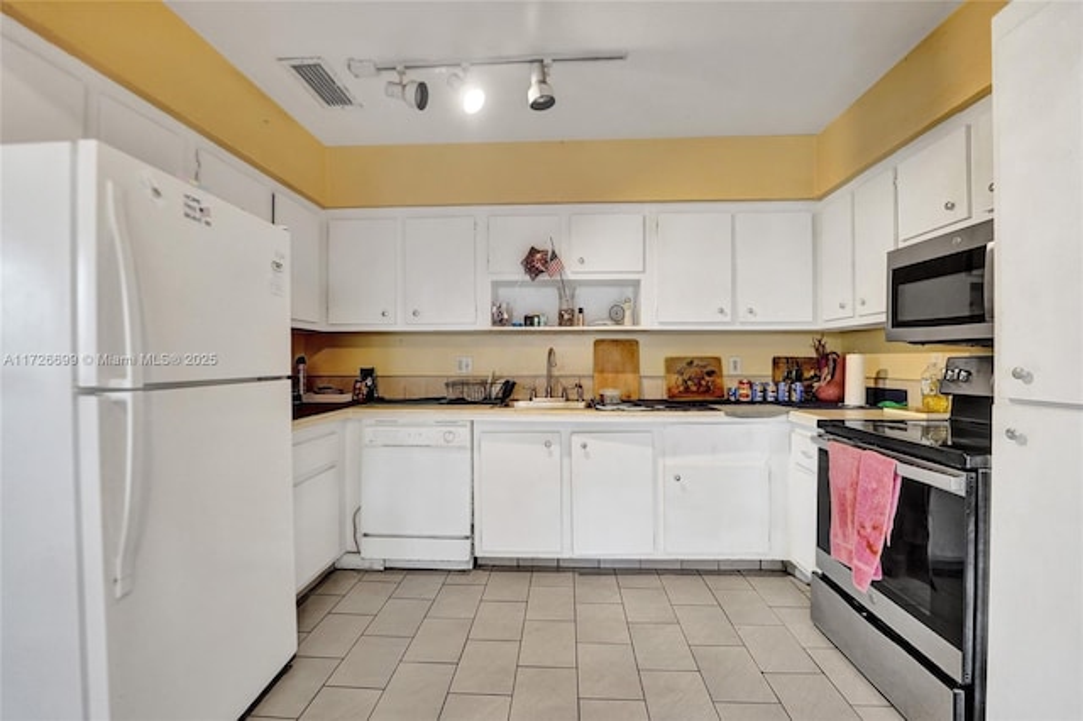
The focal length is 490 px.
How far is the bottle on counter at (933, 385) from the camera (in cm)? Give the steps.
Edge pixels: (937, 356), (938, 413)
Real size: about 26.7 cm
Apparent size = sqrt((938 - 937)^2 + (413 - 356)^2) = 57 px
Depth = focal length * real size / apparent size = 490 * 26.7 / 57 = 229.5 cm
